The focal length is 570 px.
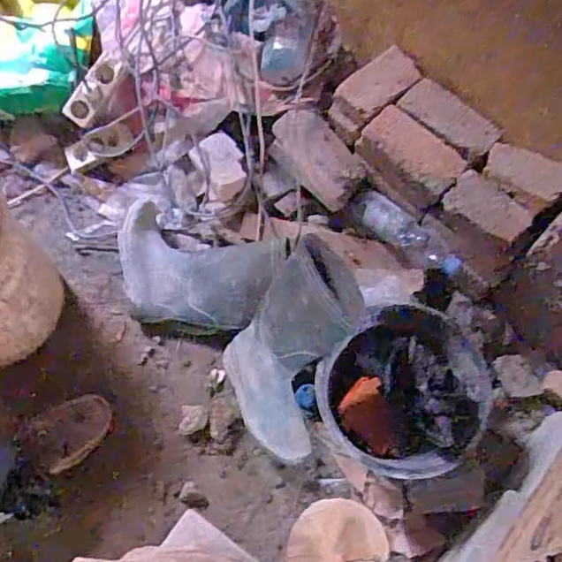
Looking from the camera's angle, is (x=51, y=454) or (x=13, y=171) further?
(x=13, y=171)

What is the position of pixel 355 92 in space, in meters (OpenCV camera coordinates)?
(0.138, -0.348, 1.051)

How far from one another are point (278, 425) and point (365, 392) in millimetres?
177

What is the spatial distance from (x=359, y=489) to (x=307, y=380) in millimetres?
218

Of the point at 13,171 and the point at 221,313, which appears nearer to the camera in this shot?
the point at 221,313

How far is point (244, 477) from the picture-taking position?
1.054m

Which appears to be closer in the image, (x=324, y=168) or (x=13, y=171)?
(x=324, y=168)

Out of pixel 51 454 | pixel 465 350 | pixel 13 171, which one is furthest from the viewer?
pixel 13 171

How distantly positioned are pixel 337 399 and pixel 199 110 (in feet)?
2.036

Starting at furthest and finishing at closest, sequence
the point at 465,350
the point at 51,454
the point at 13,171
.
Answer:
the point at 13,171 > the point at 51,454 > the point at 465,350

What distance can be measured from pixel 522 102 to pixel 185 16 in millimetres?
663

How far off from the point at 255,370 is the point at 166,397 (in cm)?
20.3

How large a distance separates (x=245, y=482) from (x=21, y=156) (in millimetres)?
889

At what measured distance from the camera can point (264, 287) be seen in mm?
1068

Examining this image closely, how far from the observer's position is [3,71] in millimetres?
1187

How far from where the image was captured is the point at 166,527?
3.238ft

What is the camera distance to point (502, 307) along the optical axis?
1.049m

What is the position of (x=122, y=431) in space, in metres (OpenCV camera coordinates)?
(-0.305, 0.289, 1.095)

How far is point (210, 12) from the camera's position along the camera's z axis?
3.614 feet

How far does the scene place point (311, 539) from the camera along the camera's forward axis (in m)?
1.010

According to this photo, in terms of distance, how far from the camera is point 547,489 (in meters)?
0.821

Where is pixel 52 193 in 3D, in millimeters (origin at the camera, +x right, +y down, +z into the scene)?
(-515, -198, 1284)

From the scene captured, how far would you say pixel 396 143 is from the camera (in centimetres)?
100.7
